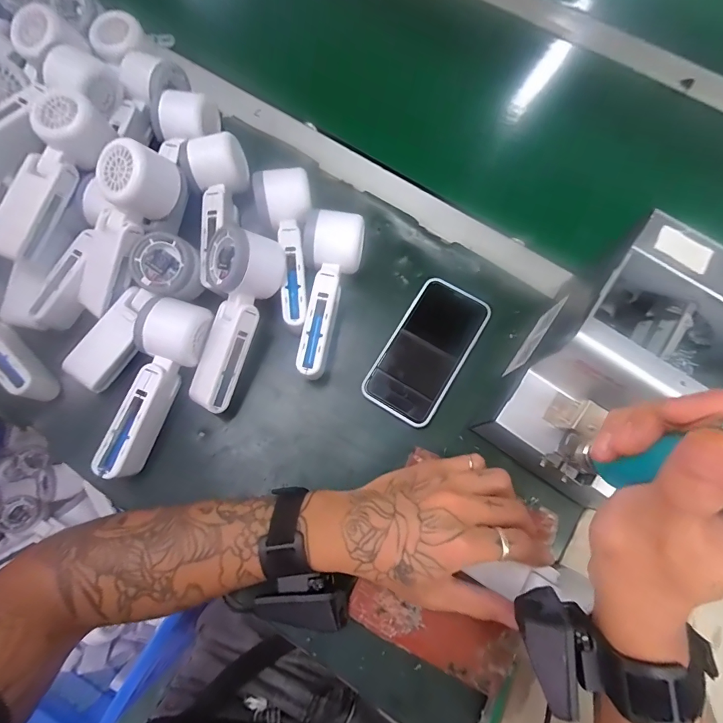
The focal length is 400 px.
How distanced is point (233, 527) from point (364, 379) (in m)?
0.175

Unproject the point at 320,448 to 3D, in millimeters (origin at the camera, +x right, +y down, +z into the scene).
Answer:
(-40, 84, 389)

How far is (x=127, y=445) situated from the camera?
347 millimetres

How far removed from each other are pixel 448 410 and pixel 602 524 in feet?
0.640

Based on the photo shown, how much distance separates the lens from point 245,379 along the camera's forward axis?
0.399 m

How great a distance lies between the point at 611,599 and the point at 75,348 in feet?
1.492

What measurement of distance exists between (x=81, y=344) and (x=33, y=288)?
0.245 ft

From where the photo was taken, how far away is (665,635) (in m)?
0.210

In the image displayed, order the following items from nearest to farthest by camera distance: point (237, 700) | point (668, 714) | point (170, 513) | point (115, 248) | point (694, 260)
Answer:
point (668, 714) → point (694, 260) → point (170, 513) → point (115, 248) → point (237, 700)

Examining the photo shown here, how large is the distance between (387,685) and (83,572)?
0.257 metres

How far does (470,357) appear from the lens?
0.404 m

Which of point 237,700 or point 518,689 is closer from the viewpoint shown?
point 518,689

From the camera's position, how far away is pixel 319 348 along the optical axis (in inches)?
14.57

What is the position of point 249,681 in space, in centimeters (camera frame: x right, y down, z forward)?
(-11.9, 34.0, 42.7)

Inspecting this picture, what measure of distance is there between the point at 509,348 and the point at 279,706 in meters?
0.437

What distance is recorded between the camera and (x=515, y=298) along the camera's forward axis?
16.51 inches

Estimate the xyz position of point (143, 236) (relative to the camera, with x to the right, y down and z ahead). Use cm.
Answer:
(-20.1, -11.5, 37.1)

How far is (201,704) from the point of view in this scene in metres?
0.404

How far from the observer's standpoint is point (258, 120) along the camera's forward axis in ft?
1.550

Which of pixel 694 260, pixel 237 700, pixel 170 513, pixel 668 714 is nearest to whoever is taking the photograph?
pixel 668 714

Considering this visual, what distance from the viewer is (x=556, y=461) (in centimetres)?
30.2

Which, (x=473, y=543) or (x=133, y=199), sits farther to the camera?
(x=133, y=199)

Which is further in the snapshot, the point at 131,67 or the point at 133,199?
the point at 131,67
